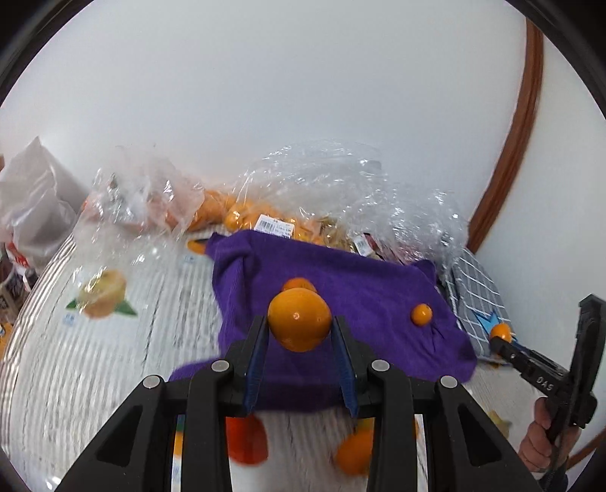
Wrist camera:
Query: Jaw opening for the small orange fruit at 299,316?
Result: 3.0 cm
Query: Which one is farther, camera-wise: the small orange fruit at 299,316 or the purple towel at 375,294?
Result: the purple towel
